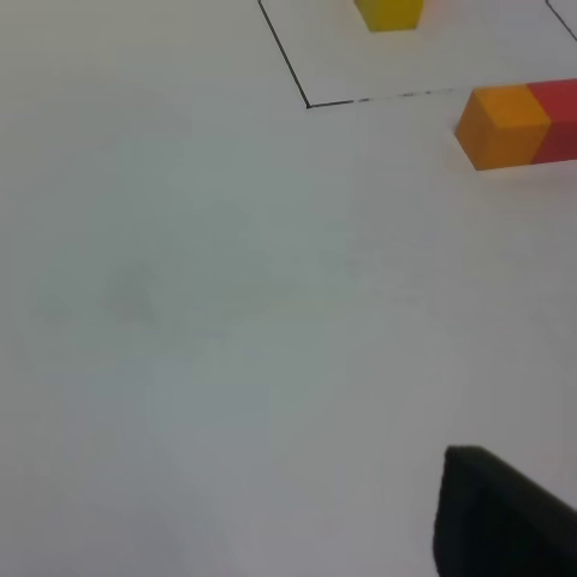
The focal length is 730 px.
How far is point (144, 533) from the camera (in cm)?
34.9
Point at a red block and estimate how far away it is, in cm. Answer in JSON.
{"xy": [557, 95], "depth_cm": 47.8}
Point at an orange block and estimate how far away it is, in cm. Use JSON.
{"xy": [503, 126], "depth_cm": 46.2}
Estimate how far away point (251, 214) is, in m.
0.468
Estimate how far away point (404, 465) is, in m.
0.369
